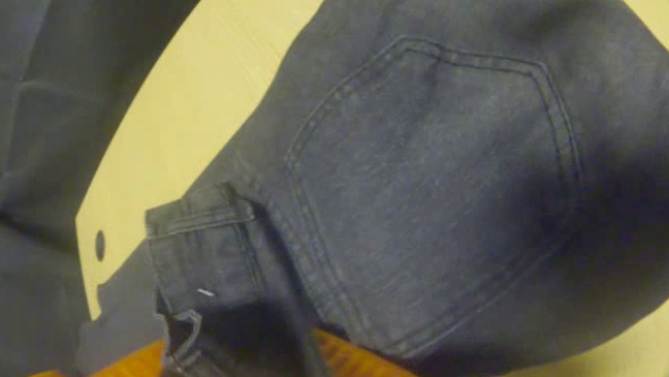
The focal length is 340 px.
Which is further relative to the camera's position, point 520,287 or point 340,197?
point 340,197

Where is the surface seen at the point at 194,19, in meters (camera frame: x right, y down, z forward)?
(-0.156, -0.241, 0.332)

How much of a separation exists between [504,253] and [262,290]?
0.103 meters

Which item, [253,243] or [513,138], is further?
[253,243]

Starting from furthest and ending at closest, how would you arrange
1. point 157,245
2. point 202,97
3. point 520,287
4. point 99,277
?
point 99,277 > point 202,97 > point 157,245 > point 520,287

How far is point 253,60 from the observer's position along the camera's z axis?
237 millimetres

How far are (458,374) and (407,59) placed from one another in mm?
142

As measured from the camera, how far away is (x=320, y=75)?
6.17 inches

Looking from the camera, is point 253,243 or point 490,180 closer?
point 490,180

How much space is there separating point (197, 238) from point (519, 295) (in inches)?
5.59

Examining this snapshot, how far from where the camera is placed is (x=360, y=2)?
146mm

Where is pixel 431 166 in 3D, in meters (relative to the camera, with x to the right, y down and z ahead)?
(0.037, -0.009, 0.121)

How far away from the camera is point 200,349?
0.104m

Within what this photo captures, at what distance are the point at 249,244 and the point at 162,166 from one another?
20.6 centimetres

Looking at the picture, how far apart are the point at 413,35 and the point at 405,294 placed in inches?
4.70

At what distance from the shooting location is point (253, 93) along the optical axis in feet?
0.753

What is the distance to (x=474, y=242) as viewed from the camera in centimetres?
10.7

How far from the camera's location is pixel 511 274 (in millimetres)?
98

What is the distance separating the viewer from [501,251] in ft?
0.332

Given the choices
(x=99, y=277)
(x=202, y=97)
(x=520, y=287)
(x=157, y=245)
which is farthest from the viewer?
(x=99, y=277)

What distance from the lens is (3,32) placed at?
26.4cm

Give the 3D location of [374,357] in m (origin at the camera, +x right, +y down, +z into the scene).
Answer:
(0.019, 0.070, 0.109)

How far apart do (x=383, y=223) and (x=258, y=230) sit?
6.3 centimetres
